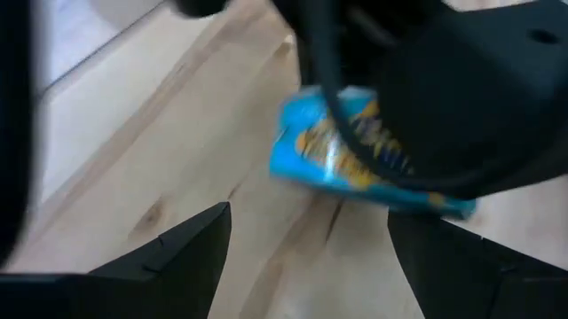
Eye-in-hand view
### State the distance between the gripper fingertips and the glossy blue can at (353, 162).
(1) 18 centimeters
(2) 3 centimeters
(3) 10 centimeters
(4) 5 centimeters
2

